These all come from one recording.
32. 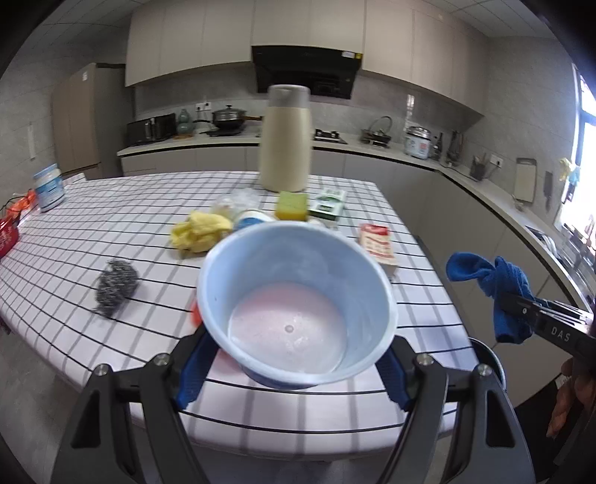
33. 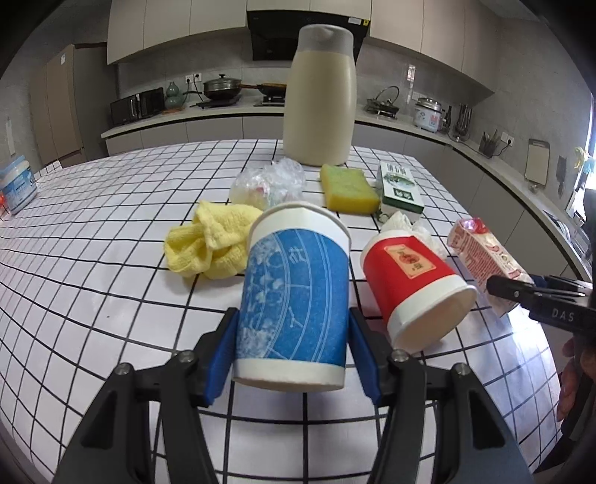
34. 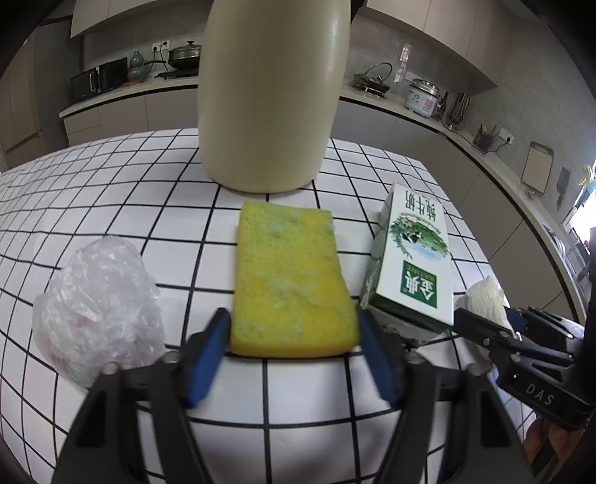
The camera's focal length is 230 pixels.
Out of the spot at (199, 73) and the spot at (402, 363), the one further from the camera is the spot at (199, 73).
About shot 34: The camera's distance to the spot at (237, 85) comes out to 12.8cm.
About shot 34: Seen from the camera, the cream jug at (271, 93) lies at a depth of 13.4cm.
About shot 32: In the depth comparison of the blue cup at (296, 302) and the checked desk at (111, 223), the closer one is the blue cup.
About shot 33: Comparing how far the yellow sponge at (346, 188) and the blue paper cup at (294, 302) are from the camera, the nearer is the blue paper cup.
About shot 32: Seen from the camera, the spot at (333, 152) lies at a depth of 158.9cm.
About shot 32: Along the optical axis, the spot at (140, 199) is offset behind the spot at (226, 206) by 11.8cm.
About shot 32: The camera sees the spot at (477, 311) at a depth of 108.9cm.
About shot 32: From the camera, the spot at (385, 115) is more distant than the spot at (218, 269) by 170.5cm.
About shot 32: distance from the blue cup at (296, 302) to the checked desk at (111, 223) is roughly 49.1cm
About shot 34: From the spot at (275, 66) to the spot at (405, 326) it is 18.8cm.
